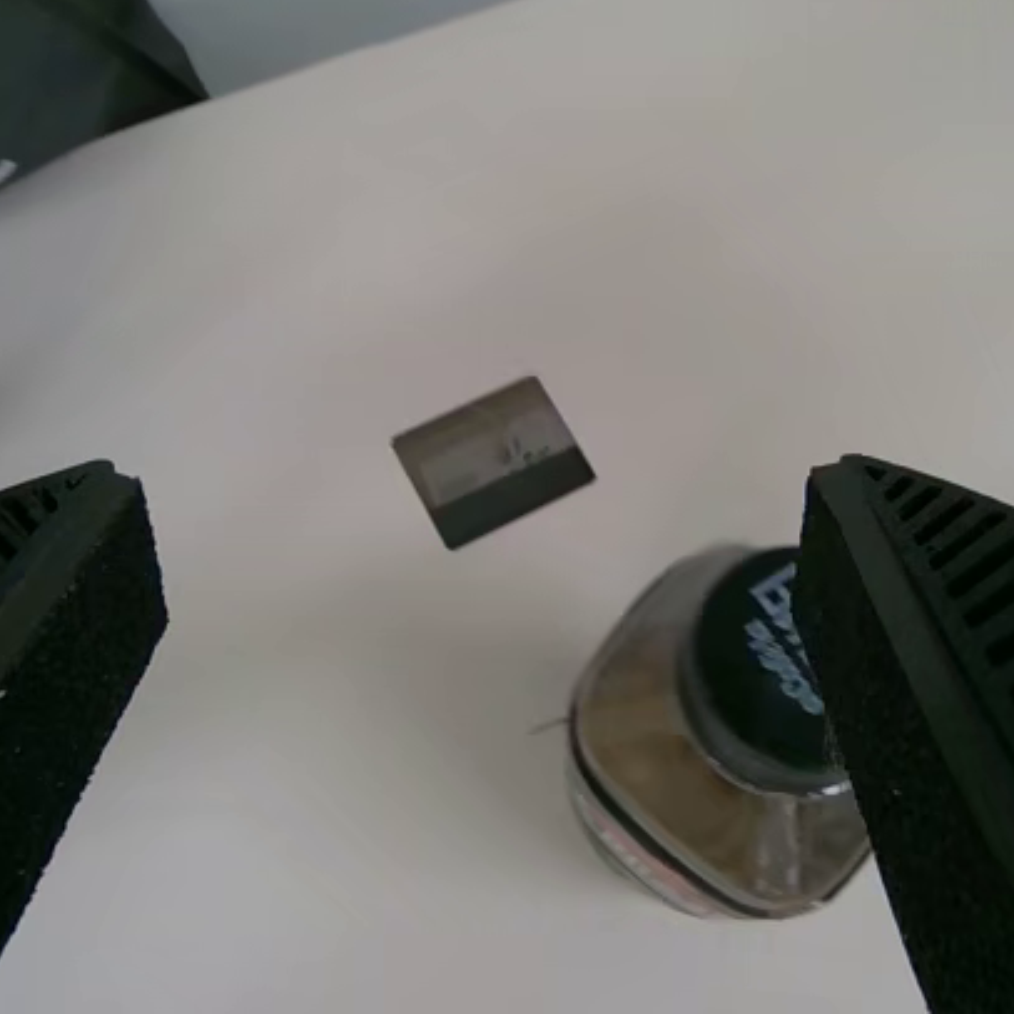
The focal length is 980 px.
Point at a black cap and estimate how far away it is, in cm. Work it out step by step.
Location: (746, 676)
Edges: (727, 574), (775, 791)
Apparent span = √((775 - 727)² + (791 - 574)²) = 222 px
Physical span ≈ 3.5 cm
Distance from the camera = focal length · physical span / apparent span = 980 · 3.5 / 222 = 15.5 cm
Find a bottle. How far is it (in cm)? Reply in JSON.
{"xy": [711, 791], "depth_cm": 17.1}
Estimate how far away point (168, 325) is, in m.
0.388
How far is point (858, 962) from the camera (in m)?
0.284
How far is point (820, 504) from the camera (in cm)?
11.3
